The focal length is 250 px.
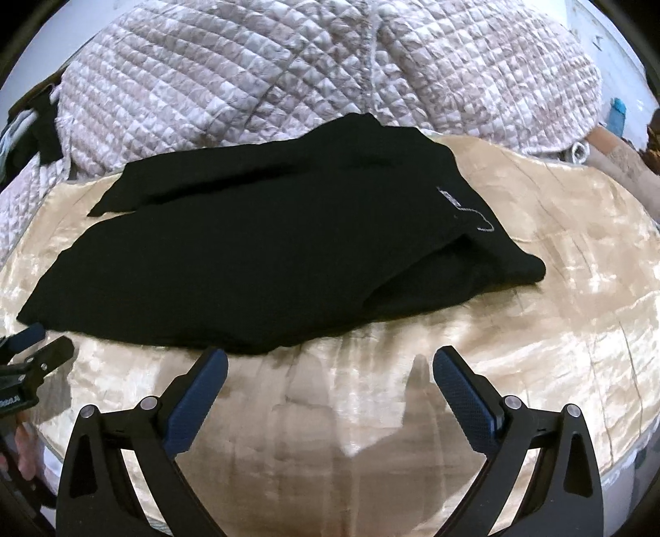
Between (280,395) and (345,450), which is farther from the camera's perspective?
(280,395)

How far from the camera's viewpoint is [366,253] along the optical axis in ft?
0.520

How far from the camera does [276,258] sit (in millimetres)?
170

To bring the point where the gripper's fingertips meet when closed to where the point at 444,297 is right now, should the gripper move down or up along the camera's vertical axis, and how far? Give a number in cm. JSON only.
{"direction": "up", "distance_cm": 2.5}

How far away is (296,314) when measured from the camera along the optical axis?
13.7cm

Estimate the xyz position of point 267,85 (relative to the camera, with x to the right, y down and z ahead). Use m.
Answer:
(-0.102, -0.320, 0.328)

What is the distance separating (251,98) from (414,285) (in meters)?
0.413

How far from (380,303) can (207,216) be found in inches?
7.12

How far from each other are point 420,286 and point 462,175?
0.207 metres

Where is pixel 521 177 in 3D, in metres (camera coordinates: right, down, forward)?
(0.264, -0.135, 0.251)

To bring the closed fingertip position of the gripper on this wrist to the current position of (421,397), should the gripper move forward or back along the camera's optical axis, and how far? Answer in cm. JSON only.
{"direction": "back", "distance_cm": 2.1}

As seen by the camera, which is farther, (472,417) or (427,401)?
(427,401)

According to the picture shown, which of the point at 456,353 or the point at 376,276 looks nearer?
the point at 456,353

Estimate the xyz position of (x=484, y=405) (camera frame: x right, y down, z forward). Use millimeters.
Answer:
(51, 42, 63)

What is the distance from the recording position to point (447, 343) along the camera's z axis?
12.6cm

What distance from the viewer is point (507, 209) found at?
21.0 cm

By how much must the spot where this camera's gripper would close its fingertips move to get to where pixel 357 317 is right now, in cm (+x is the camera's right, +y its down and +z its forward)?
(1.4, -1.6, 0.0)

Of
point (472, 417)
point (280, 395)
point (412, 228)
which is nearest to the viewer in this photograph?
point (472, 417)

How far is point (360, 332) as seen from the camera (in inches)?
5.40

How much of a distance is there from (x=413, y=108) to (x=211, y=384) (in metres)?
0.491

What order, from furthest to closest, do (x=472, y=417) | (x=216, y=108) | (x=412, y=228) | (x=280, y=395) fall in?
(x=216, y=108) > (x=412, y=228) > (x=280, y=395) > (x=472, y=417)

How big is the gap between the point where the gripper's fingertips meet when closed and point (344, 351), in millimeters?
9

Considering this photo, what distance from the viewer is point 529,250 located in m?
0.171

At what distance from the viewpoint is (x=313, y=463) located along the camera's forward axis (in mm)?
94

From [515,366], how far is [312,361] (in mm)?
118

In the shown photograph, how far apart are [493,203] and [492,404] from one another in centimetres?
22.8

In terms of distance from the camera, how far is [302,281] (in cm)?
15.2
